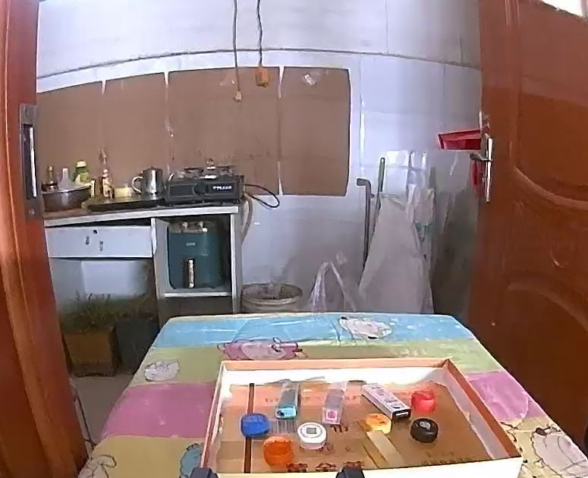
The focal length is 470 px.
depth to pixel (413, 207) (m) = 1.62
distance between pixel (446, 353) and pixel (465, 256) (m) = 1.18
pixel (551, 299) z-depth (m) = 0.88
distant one of pixel (167, 100), pixel (30, 231) = pixel (167, 100)
shallower of pixel (213, 91) and pixel (446, 353) = pixel (446, 353)
estimated depth of pixel (465, 256) (m) = 1.76
